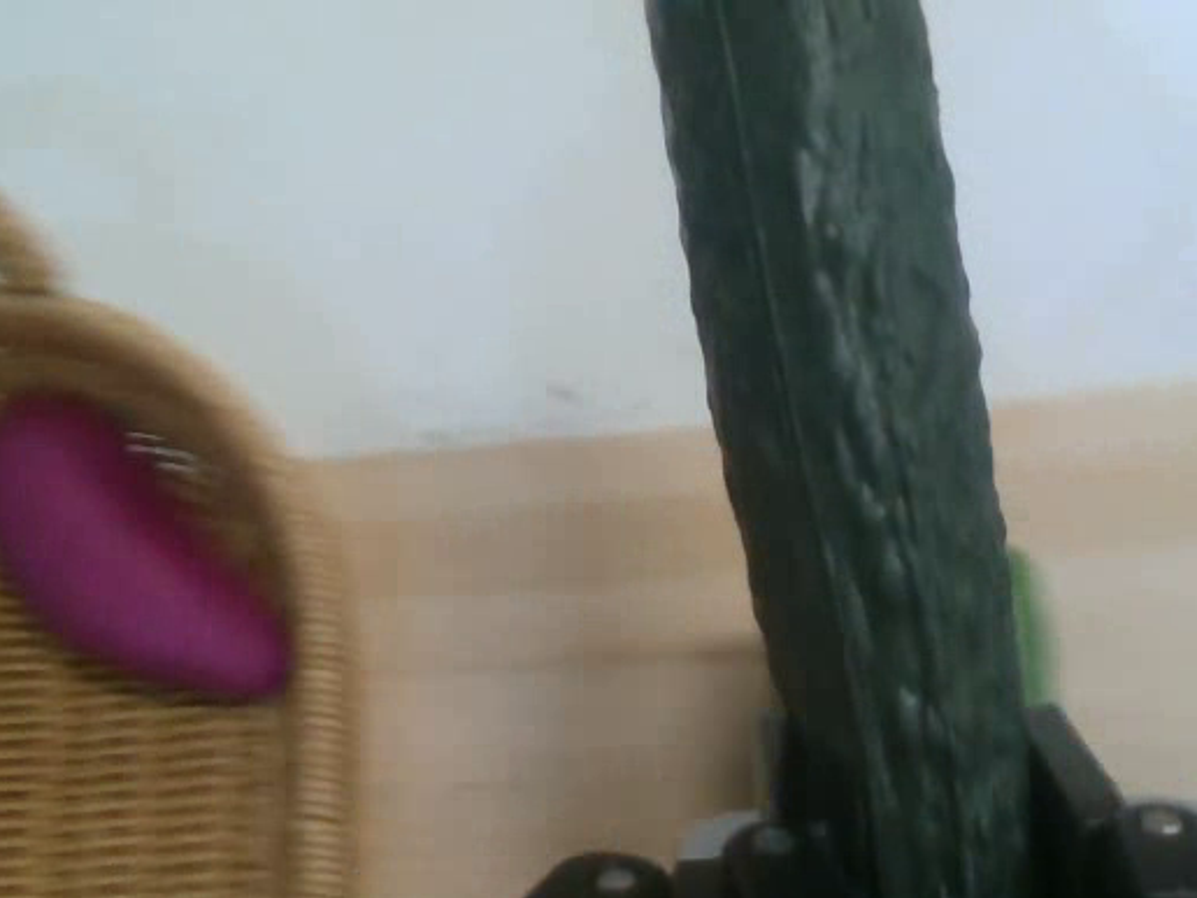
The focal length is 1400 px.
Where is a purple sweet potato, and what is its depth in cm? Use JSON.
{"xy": [103, 552], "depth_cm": 37.2}
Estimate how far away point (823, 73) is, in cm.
15.2
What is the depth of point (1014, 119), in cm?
42.9
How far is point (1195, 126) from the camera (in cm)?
41.9
